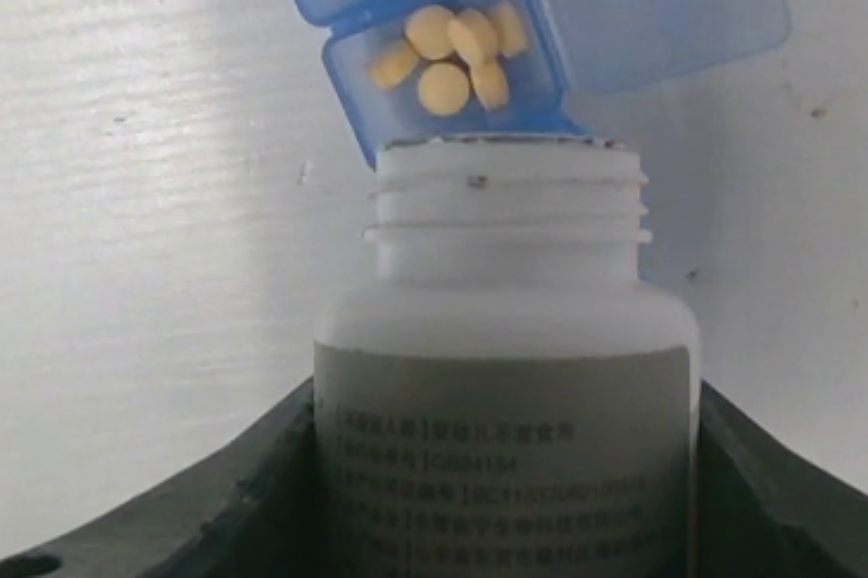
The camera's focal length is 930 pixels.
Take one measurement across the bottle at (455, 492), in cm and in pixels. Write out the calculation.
Physical span ≈ 4.4 cm
Edges: (324, 492), (690, 492)
Span in the image = 690 - 324 = 366 px
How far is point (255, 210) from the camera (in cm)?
19.4
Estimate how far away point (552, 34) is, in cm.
16.4
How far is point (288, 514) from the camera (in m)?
0.106
